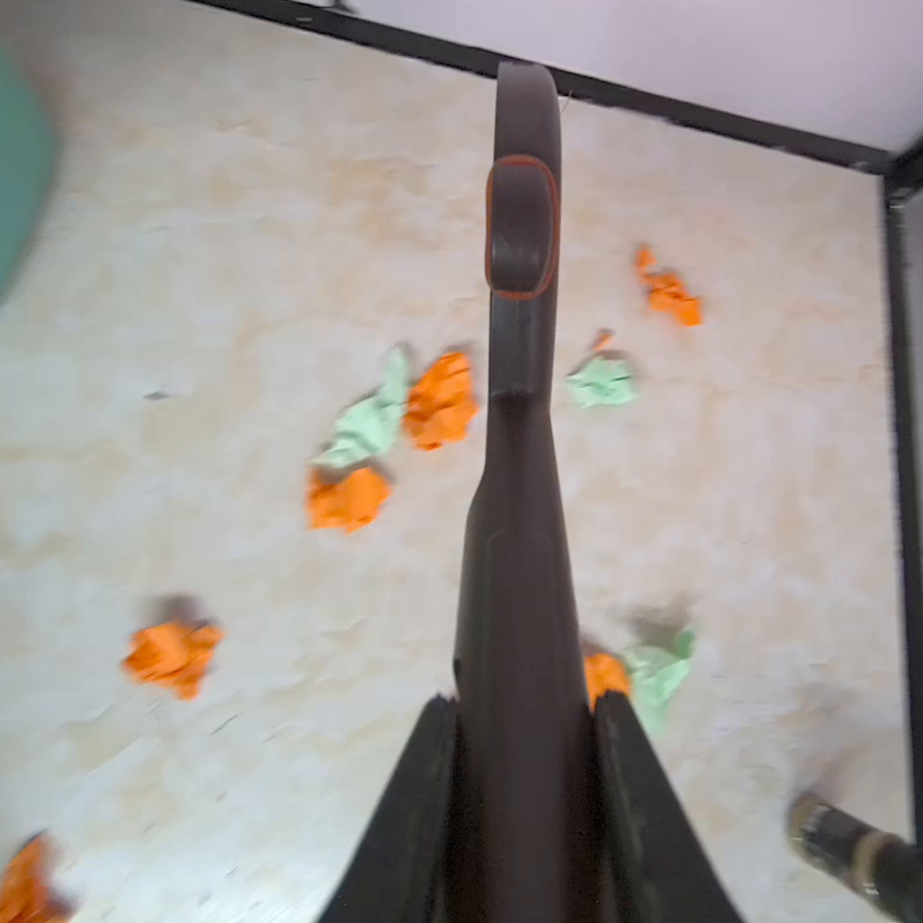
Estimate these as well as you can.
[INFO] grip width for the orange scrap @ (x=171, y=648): 0.047m
